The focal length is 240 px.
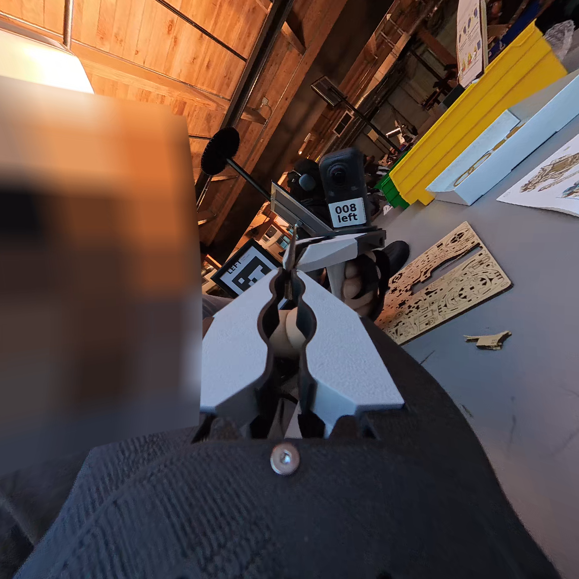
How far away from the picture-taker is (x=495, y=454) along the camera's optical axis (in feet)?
0.37

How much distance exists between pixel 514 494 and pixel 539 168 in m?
0.32

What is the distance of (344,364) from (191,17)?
13.154 ft

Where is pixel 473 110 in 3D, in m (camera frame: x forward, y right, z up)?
(0.439, 0.332, 0.323)

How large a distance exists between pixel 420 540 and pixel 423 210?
601 millimetres

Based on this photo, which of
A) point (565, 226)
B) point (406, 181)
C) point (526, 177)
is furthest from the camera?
point (406, 181)

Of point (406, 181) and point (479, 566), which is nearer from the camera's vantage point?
point (479, 566)

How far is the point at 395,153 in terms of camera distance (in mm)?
3861

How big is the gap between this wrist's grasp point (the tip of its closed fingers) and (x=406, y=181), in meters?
0.49

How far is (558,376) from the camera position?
115 mm

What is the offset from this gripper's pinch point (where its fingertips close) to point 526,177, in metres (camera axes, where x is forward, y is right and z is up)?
(0.117, 0.266, 0.111)

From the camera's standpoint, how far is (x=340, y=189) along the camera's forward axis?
0.27 m

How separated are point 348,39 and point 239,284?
520.1cm

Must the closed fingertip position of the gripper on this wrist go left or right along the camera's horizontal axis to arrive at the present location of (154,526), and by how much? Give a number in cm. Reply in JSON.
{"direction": "left", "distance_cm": 2.1}

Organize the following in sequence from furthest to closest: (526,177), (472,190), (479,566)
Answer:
(472,190), (526,177), (479,566)

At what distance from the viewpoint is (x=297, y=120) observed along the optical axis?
492.0cm

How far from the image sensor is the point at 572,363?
0.11m

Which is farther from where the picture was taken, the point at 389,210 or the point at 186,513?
the point at 389,210

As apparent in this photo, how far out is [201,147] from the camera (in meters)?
4.23

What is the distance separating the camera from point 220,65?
3.34 m

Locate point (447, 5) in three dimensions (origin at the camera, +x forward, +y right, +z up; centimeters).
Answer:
(478.1, 310.1, 558.9)

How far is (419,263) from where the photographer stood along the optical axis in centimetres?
33.1

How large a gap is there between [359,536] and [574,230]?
0.24 m

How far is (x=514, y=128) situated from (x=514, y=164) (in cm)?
19.0

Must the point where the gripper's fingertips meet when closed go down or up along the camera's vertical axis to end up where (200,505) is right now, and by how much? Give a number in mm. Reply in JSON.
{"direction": "down", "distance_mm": 52}

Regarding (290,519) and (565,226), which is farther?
(565,226)

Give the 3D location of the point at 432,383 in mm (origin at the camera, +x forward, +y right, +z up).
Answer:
(70, 41, -27)
